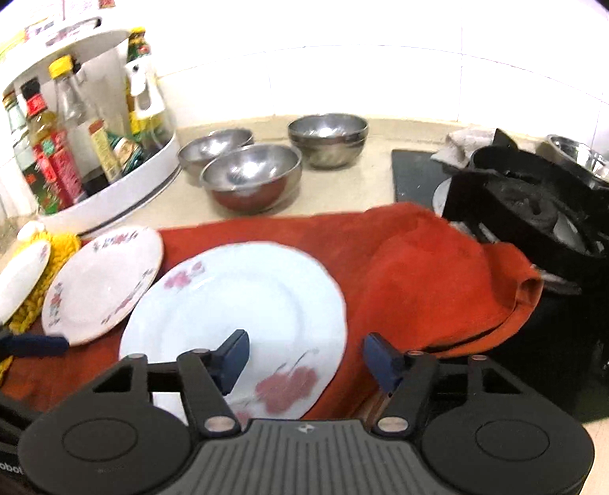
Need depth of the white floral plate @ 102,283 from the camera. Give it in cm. 26.4
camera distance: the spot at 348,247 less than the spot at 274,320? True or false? False
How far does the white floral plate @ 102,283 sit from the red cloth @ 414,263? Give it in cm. 30.8
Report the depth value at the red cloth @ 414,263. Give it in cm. 20.7
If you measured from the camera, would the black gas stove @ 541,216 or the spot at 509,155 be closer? black gas stove @ 541,216
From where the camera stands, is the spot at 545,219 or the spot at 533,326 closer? spot at 533,326
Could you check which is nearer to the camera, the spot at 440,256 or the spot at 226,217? spot at 440,256
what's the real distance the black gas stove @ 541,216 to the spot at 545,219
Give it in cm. 1.0
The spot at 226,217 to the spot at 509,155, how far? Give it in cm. 35.6
